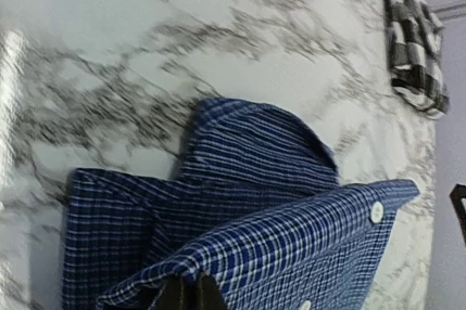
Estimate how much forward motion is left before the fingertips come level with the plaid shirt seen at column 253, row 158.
About 6.1in, forward only.
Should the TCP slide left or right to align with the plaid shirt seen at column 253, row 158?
Going by the photo, right.
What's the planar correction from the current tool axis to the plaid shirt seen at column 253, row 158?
Move 1.7in right and 2.2in down.
